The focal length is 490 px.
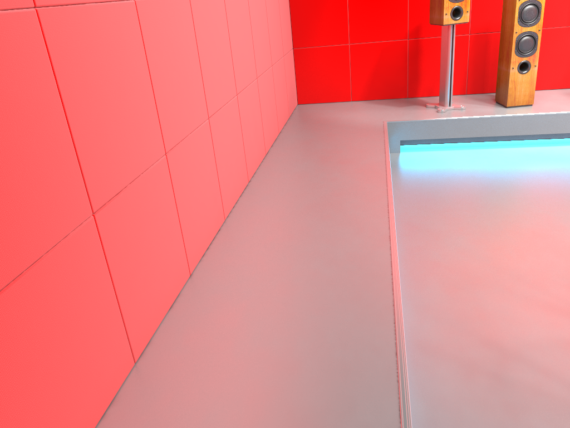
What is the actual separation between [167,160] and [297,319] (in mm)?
715

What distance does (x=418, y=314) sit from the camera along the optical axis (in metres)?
1.99

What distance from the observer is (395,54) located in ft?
14.1

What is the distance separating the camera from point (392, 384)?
4.34ft

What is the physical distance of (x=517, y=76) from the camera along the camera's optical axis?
3.69 metres

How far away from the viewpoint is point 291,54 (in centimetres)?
435

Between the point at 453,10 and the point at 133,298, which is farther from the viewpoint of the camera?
the point at 453,10

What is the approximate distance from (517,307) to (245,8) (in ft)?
6.93

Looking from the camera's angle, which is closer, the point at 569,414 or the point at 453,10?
the point at 569,414

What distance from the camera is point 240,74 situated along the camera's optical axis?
2692 millimetres

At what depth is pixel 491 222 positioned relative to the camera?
104 inches

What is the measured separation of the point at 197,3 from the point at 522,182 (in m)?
2.23

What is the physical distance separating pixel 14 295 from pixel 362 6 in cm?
389

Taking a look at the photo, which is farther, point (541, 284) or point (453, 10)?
point (453, 10)

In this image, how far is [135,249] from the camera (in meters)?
1.51

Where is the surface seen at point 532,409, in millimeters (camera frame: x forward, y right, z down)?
(1512, 759, 597)

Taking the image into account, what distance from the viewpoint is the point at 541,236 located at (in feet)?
8.09

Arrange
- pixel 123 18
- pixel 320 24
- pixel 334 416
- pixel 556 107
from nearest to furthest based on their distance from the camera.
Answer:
pixel 334 416
pixel 123 18
pixel 556 107
pixel 320 24

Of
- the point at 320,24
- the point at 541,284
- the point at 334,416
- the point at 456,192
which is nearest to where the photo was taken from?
the point at 334,416

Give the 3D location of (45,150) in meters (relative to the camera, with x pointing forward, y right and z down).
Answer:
(1.11, -0.54, -0.14)

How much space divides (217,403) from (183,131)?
40.4 inches

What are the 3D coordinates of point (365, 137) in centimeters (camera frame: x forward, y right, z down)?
(344, 56, -53)

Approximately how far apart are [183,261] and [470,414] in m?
1.11
